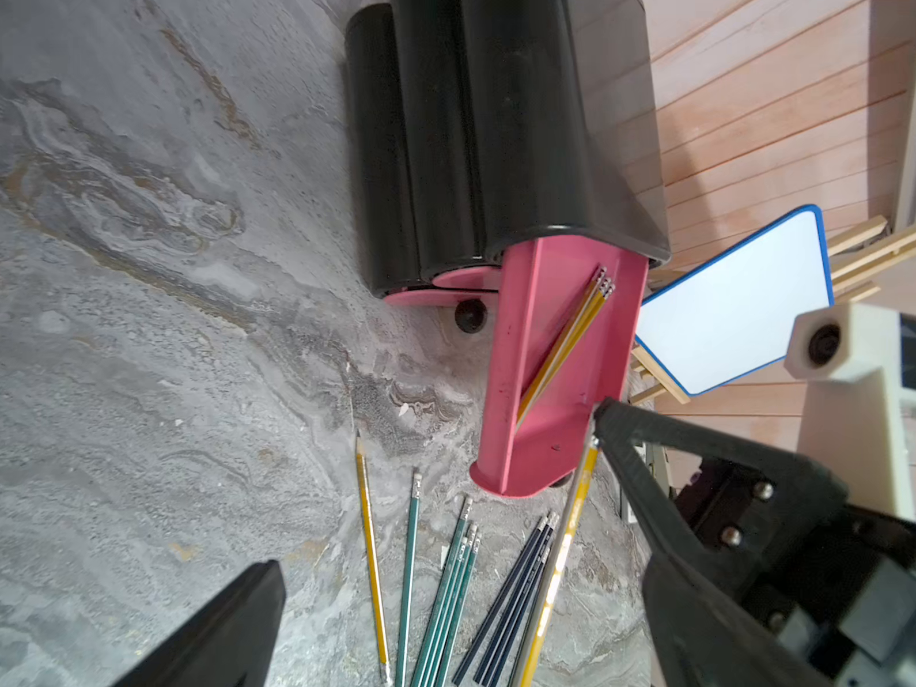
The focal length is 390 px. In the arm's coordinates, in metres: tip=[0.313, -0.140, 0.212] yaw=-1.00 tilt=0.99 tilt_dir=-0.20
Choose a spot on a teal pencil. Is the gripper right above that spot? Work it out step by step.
Teal pencil: pixel (417, 479)
Where the gripper would land: (221, 488)
Error right in the picture ≈ 0.146 m
Error up in the picture ≈ -0.008 m (measured in the arm's xy plane; from this camera angle, the point appears above the landing spot)
Picture right, in the arm's axes = (cos(yaw), sin(yaw)) = (cos(-1.00), sin(-1.00)) = (0.540, -0.841)
Picture up, in the arm's axes = (-sin(yaw), cos(yaw)) = (0.841, 0.540)
Move = error right × picture right + error up × picture up = 0.146 × (0.540, -0.841) + (-0.008) × (0.841, 0.540) = (0.072, -0.127) m
New position = tip + move = (0.313, -0.140) + (0.072, -0.127) = (0.385, -0.267) m
Length of the move = √(0.072² + (-0.127)²) = 0.146 m
Lined up (within 0.02 m)? 0.146 ≥ 0.02, so no
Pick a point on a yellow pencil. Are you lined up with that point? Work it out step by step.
Yellow pencil: pixel (360, 452)
Where the gripper would land: (221, 488)
Error right in the picture ≈ 0.089 m
Error up in the picture ≈ 0.015 m
Picture right, in the arm's axes = (cos(yaw), sin(yaw)) = (cos(-1.00), sin(-1.00)) = (0.540, -0.841)
Picture up, in the arm's axes = (-sin(yaw), cos(yaw)) = (0.841, 0.540)
Move = error right × picture right + error up × picture up = 0.089 × (0.540, -0.841) + 0.015 × (0.841, 0.540) = (0.061, -0.067) m
New position = tip + move = (0.313, -0.140) + (0.061, -0.067) = (0.374, -0.207) m
Length of the move = √(0.061² + (-0.067)²) = 0.091 m
Lined up (within 0.02 m)? 0.091 ≥ 0.02, so no
